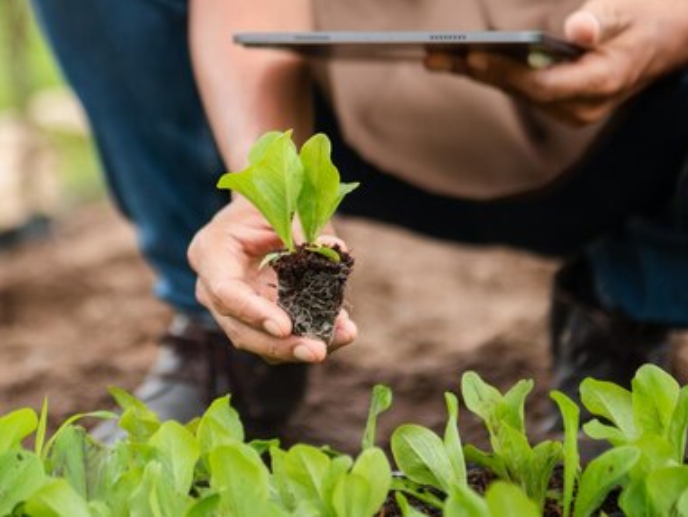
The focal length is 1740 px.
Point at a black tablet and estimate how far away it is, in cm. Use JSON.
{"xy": [418, 42], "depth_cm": 118.5}
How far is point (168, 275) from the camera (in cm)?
160.2
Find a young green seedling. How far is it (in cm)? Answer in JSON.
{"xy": [307, 206], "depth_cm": 104.9}
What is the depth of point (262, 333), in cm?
107.0
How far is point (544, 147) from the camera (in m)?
1.440
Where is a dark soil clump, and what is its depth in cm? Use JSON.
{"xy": [311, 290], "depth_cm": 107.2}
